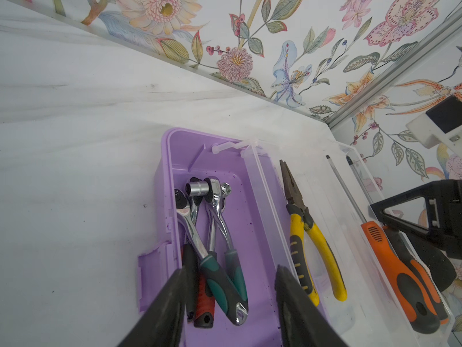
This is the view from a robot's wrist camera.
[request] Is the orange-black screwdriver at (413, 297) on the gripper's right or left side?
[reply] From what I can see, right.
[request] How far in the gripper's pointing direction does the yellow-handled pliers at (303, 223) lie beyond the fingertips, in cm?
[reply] 11.1 centimetres along the approach axis.
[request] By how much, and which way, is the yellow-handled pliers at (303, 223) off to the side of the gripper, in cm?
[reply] Looks like 8.3 centimetres right.
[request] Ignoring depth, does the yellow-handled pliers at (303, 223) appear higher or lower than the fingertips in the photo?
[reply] In the photo, the yellow-handled pliers at (303, 223) appears higher than the fingertips.
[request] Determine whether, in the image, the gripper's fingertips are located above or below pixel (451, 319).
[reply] The gripper's fingertips appear above pixel (451, 319) in the image.
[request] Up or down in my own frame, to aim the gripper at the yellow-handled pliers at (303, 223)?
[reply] Go down.
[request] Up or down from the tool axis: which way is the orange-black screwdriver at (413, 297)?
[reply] Shift down.
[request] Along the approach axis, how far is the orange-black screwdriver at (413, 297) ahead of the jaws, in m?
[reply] The orange-black screwdriver at (413, 297) is 0.054 metres ahead.
